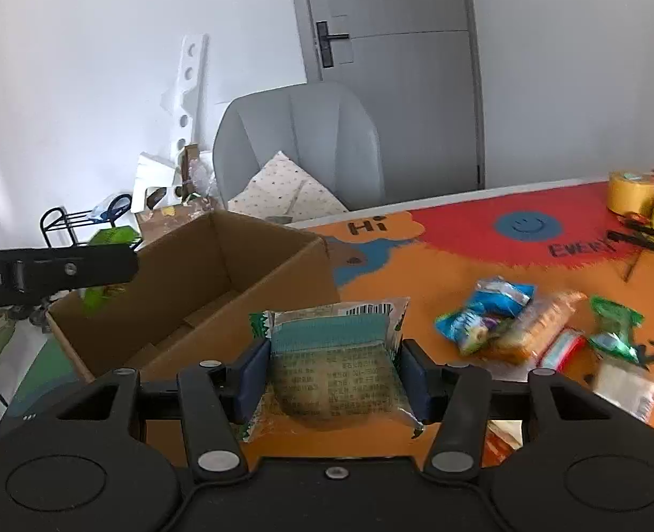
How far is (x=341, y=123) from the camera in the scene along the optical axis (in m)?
1.085

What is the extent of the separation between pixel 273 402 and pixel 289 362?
1.5cm

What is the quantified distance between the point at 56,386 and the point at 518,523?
454 mm

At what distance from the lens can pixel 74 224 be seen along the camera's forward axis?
2.041 m

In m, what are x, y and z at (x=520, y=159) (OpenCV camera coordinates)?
(0.859, -0.468, 1.583)

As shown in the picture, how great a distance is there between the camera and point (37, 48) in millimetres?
1542

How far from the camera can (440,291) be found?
1.314 feet

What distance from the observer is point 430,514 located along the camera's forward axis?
0.151 ft

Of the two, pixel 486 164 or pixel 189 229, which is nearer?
pixel 189 229

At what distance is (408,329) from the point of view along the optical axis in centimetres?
35.9

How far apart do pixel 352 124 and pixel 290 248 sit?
0.822 meters

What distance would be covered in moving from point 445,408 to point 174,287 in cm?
34.7

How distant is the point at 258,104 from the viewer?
111.2cm

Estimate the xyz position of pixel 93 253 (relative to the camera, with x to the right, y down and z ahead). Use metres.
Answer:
(-0.085, -0.004, 0.127)

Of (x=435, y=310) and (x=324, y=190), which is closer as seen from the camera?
(x=435, y=310)

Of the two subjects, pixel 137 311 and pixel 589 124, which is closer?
pixel 137 311

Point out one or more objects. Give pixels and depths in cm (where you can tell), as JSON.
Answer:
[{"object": "teal band", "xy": [330, 331]}, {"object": "orange table", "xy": [432, 262], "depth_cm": 45.2}]

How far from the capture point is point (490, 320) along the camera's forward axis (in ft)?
1.009
